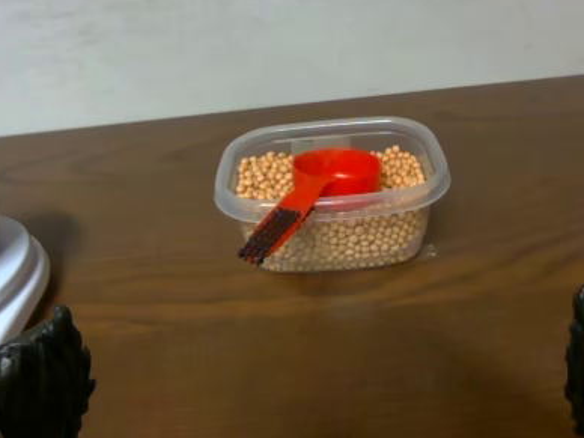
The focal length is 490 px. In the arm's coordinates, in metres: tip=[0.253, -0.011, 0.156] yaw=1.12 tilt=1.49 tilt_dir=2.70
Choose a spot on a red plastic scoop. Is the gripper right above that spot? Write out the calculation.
Red plastic scoop: at (357, 166)
Spot straight below the gripper: below the picture
Gap right in the picture ≈ 0.021 m
Gap up in the picture ≈ 0.249 m
Picture right, in the arm's axes = (cos(yaw), sin(yaw)) = (cos(1.12), sin(1.12)) = (0.436, 0.900)
Picture up, in the arm's axes = (-sin(yaw), cos(yaw)) = (-0.900, 0.436)
Move = gap right × picture right + gap up × picture up = 0.021 × (0.436, 0.900) + 0.249 × (-0.900, 0.436) = (-0.215, 0.127) m
Goal = tip + move = (0.253, -0.011) + (-0.215, 0.127) = (0.038, 0.116) m
Length of the move = √((-0.215)² + 0.127²) = 0.250 m
Lined up (within 0.02 m)? 0.250 ≥ 0.02, so no
